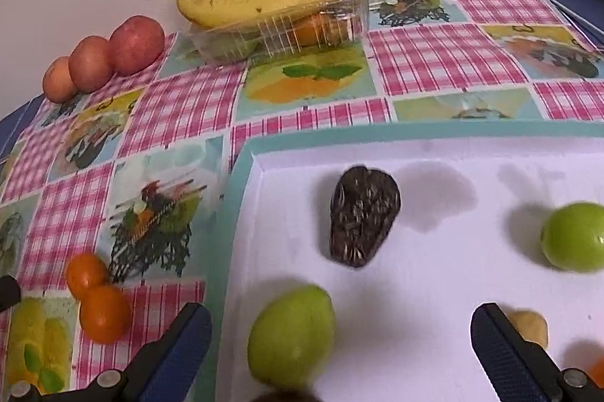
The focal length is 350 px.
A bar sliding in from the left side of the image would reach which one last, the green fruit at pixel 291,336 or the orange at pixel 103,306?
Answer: The green fruit
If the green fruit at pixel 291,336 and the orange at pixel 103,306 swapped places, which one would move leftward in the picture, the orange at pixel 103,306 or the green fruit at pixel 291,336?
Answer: The green fruit
